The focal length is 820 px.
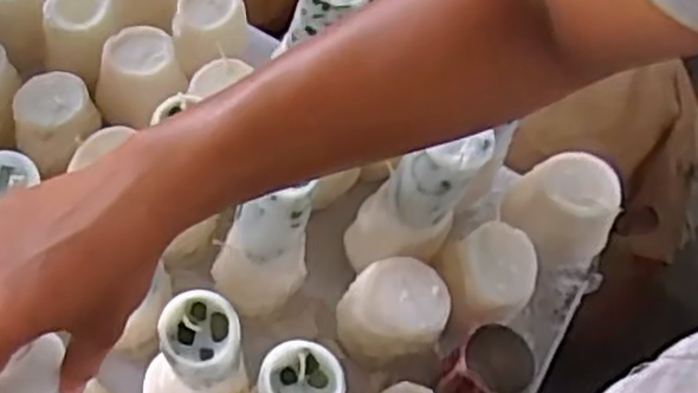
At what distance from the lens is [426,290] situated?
2.088ft

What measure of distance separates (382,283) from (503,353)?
99 millimetres

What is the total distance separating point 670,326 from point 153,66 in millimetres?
1249

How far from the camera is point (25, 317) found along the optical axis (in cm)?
39.6

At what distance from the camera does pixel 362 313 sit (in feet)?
2.07

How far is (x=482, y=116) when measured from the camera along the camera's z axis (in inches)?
17.39

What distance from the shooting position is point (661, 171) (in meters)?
1.09

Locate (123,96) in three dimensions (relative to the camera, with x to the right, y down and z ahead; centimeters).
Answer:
(-18.9, -8.4, 66.8)

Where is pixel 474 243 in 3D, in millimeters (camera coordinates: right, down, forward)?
(93, 34, 672)

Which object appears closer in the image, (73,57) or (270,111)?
(270,111)

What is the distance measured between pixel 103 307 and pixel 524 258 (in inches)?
13.83

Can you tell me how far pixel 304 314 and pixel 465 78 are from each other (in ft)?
1.06

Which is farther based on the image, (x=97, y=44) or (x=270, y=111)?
(x=97, y=44)

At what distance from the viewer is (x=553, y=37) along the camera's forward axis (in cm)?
42.2

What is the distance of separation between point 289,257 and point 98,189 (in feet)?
0.75

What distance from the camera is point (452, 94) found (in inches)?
16.88

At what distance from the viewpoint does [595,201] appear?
0.69 m

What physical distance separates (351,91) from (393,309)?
25.2 cm

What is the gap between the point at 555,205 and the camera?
2.284 feet

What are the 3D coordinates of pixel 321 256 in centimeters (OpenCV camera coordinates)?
(-2.6, 5.0, 71.6)
